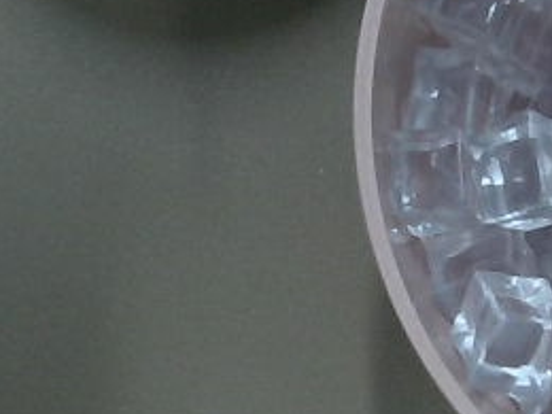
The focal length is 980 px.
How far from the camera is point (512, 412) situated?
0.214 meters

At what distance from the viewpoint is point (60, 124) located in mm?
303

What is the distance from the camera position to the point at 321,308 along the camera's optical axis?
11.65 inches

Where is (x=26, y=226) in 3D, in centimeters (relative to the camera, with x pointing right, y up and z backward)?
(-7.4, -0.6, -30.0)

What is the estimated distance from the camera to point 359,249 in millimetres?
298

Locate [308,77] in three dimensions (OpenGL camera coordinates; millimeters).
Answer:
(10, 39, -302)

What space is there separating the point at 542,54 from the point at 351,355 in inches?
4.20

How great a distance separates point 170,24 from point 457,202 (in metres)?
0.114

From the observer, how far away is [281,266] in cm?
29.7

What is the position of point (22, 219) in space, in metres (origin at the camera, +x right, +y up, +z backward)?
(-0.075, -0.004, -0.300)

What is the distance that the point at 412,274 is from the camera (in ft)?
0.713

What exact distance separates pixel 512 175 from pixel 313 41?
91 mm

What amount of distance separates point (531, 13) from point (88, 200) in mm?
140

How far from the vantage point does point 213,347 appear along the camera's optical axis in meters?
0.296

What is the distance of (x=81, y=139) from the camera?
0.302m

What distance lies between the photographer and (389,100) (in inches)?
8.78

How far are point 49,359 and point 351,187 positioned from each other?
104 mm
